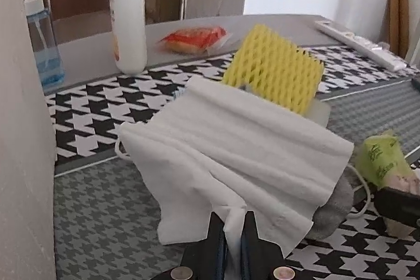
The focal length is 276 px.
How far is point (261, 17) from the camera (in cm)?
49.7
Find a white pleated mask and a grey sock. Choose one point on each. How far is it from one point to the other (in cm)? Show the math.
White pleated mask: pixel (229, 151), depth ≈ 14.9 cm
Grey sock: pixel (336, 204), depth ≈ 14.6 cm
Offset across the image ≈ 6.8 cm
Depth offset = 14.9 - 14.6 = 0.3 cm
Total distance = √(offset across the image² + depth offset²) = √(6.8² + 0.3²) = 6.8 cm
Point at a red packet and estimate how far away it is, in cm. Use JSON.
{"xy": [194, 39], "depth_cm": 32.2}
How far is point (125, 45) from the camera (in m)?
0.259
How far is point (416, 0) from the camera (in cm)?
173.3
